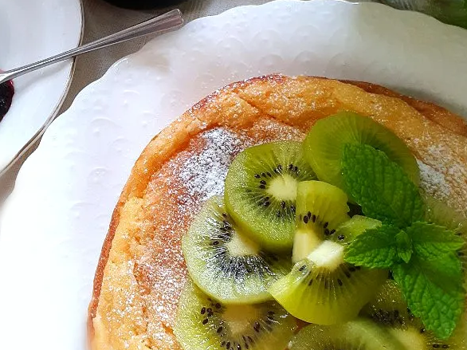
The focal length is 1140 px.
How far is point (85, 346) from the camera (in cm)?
41.4
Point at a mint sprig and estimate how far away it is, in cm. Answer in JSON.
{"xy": [403, 238], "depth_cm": 38.3}
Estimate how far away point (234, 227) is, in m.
0.410
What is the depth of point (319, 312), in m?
0.385
